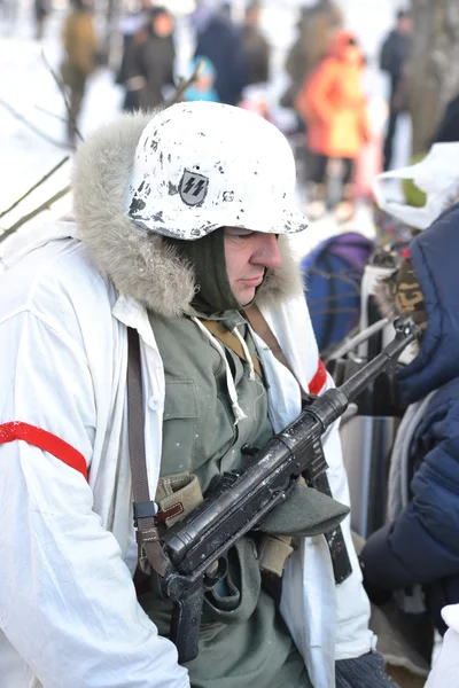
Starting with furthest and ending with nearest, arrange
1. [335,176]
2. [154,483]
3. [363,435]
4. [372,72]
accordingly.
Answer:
[372,72] → [335,176] → [363,435] → [154,483]

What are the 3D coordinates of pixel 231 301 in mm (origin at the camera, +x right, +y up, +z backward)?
(4, 101, -2107)

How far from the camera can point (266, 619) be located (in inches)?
89.7

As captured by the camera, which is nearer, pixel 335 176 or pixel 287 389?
pixel 287 389

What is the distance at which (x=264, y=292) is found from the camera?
2.36 m

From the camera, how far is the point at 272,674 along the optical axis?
2205 millimetres

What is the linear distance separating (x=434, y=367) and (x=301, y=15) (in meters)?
10.6

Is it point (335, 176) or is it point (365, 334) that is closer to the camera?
point (365, 334)

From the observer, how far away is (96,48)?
40.1ft

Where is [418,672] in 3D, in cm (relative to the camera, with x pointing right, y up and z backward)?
(61, -106, -289)

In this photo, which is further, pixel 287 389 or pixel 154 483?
pixel 287 389

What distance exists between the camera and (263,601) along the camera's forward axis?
91.7 inches

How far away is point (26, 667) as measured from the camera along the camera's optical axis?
192cm

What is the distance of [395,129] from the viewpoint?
36.7ft

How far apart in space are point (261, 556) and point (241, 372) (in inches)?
18.4

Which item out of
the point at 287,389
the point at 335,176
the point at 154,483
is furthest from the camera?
the point at 335,176

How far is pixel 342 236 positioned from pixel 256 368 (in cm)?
215

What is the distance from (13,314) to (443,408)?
1.34 m

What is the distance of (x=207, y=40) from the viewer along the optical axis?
37.9 ft

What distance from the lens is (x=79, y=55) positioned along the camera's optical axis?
38.1 feet

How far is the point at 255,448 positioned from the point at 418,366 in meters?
0.78

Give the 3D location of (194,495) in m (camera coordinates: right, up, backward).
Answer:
(-0.08, -0.35, -2.05)

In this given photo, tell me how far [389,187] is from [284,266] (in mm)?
7298
